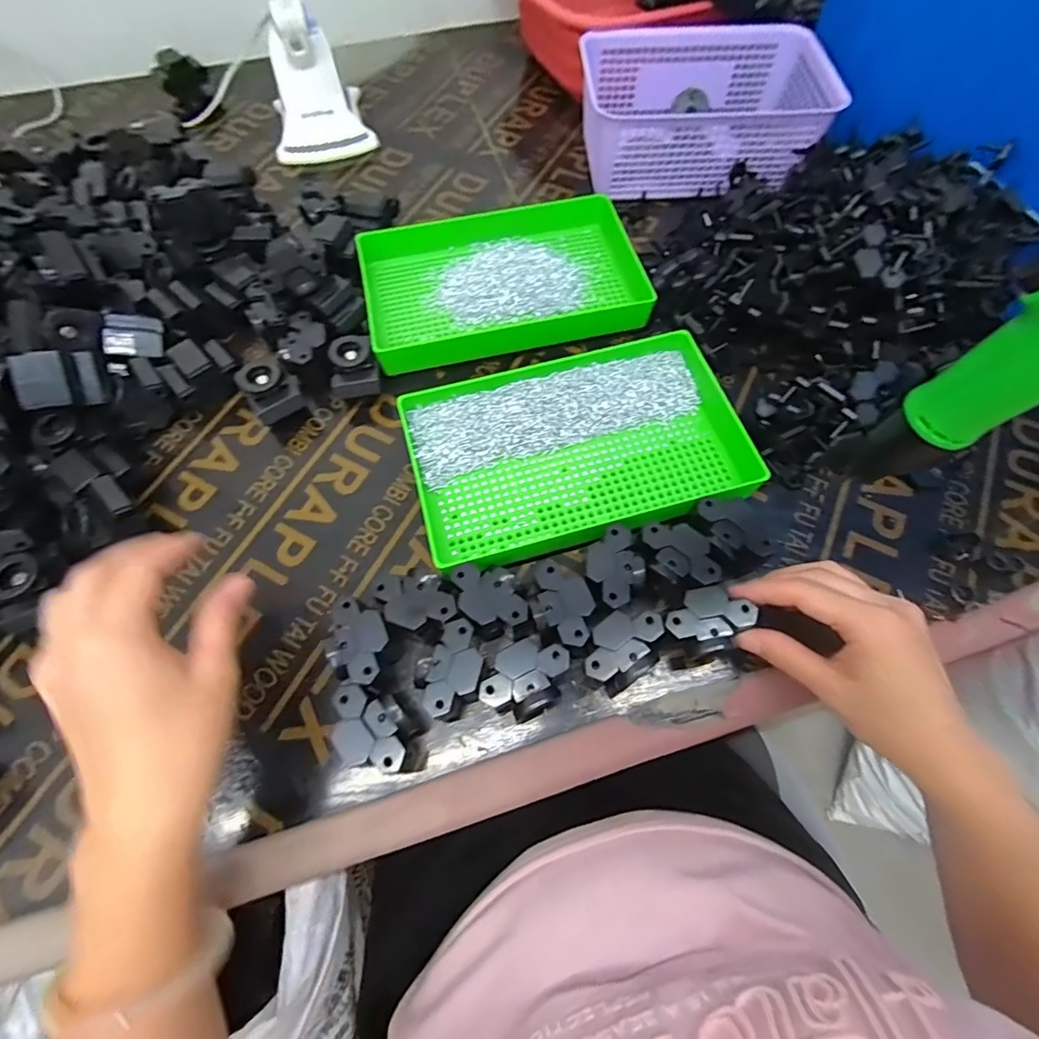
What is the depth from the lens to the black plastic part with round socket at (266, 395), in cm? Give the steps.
Edges: (255, 360), (287, 418)
True size across the view ≈ 5.4 cm
Size in the image = √((287 - 255)² + (418 - 360)²) = 66 px
Focal length ≈ 510 px
Depth = focal length · true size / size in the image = 510 · 5.4 / 66 = 41.7 cm
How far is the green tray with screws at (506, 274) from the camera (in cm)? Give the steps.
Edges: (365, 308), (636, 255)
True size across the view ≈ 26.1 cm
Size in the image = √((636 - 365)² + (308 - 255)²) = 276 px
Depth = focal length · true size / size in the image = 510 · 26.1 / 276 = 48.2 cm
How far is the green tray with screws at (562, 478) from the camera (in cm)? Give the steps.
Edges: (417, 491), (738, 416)
True size across the view ≈ 25.6 cm
Size in the image = √((738 - 417)² + (491 - 416)²) = 330 px
Depth = focal length · true size / size in the image = 510 · 25.6 / 330 = 39.6 cm
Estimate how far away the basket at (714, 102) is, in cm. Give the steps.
Edges: (582, 115), (851, 102)
True size across the view ≈ 28.5 cm
Size in the image = √((851 - 582)² + (115 - 102)²) = 269 px
Depth = focal length · true size / size in the image = 510 · 28.5 / 269 = 54.0 cm
